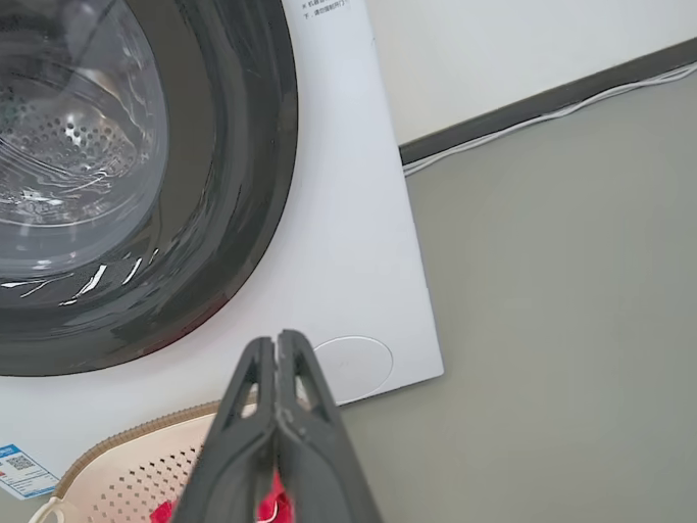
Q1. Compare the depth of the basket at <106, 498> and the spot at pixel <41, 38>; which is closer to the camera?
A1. The spot at pixel <41, 38>

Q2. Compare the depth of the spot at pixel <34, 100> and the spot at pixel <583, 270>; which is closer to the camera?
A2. The spot at pixel <34, 100>

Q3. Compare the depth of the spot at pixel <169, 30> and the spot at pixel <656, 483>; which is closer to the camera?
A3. The spot at pixel <169, 30>

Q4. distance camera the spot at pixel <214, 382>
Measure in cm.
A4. 52.6 centimetres

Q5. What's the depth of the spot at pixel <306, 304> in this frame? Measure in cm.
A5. 49.1 centimetres

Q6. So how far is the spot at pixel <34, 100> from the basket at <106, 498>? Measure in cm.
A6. 40.0 centimetres

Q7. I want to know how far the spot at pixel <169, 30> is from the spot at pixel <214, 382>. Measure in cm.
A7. 35.8 centimetres

